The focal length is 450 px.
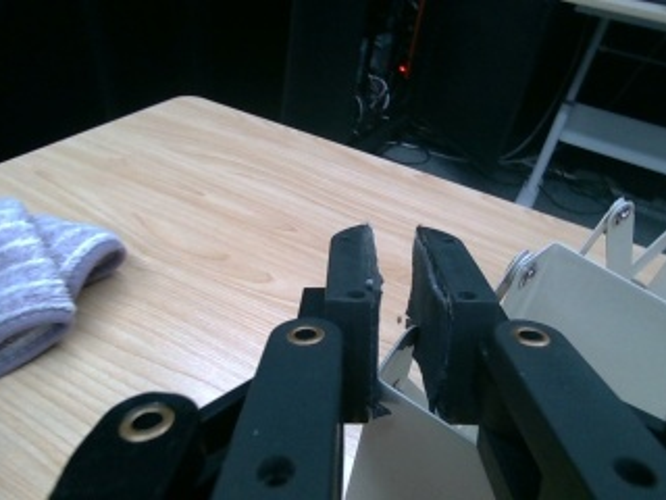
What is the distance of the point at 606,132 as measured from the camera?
5.064 feet

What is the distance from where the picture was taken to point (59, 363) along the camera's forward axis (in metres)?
0.270

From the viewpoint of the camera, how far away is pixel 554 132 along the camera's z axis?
1.562 m

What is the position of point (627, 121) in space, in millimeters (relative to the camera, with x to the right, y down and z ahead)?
(1017, -442, 1502)

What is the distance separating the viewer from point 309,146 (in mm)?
515

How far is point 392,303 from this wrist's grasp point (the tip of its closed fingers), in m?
0.226

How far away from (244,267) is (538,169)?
1576 millimetres

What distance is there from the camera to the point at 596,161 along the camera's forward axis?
6.088ft

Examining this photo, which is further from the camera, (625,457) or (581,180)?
(581,180)

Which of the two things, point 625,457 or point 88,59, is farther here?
point 88,59

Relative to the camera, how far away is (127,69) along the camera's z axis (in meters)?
1.236

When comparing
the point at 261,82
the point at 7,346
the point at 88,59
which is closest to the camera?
the point at 7,346

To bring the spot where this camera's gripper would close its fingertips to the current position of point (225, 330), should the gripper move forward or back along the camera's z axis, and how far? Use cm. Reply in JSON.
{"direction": "forward", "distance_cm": 18.9}

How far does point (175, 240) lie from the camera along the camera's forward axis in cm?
36.5

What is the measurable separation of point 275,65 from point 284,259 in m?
1.150

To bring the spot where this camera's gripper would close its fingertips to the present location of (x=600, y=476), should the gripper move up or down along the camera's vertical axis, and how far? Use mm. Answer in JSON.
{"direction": "down", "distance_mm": 17}

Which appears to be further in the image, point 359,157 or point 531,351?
point 359,157

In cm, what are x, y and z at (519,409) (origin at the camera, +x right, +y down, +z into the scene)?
(2.5, 2.1, 5.9)

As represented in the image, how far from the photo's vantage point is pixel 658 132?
4.852 ft

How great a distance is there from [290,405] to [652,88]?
1.905m

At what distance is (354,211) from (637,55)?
61.98 inches

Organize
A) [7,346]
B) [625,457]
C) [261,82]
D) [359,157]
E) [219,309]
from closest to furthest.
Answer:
[625,457] < [7,346] < [219,309] < [359,157] < [261,82]

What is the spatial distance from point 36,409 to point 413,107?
1864 mm

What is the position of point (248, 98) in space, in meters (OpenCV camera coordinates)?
(-0.266, -0.481, 1.454)

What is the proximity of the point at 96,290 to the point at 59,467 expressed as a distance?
0.124m

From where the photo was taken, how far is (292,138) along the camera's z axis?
529 mm

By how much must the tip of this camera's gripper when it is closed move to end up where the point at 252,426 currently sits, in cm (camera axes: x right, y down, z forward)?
(-2.4, 1.4, -5.9)
